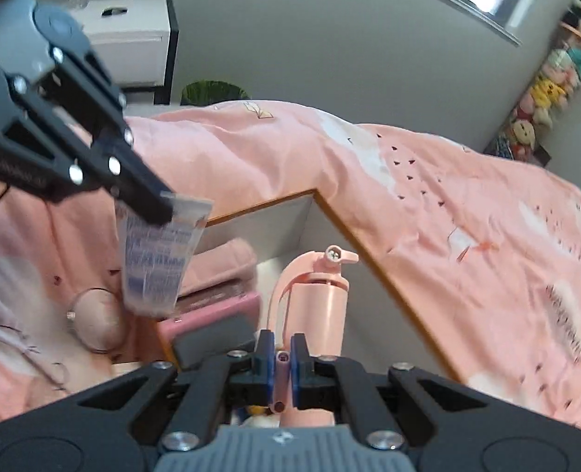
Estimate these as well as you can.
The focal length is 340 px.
### Which is nearer to us in this shot, the tube at x=158, y=261 or the dark block at x=216, y=340? Return JSON.
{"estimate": "tube"}

### I want to know how far the pink patterned cover at x=476, y=224 is from the camera. Answer in mm. Return JSON.
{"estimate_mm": 595}

### Which is farther away in this picture, the fire extinguisher at x=323, y=303 or the pink box at x=216, y=312? Return JSON.
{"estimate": "pink box"}

### the depth at the spot at x=547, y=63? Answer in mm. Return JSON.
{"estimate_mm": 1402}

### Camera distance of the spot at x=219, y=335? Answer in mm. Return JSON.
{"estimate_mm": 300}

### What's the camera depth reading for the spot at x=381, y=172? Answer in mm. Return JSON.
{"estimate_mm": 588}

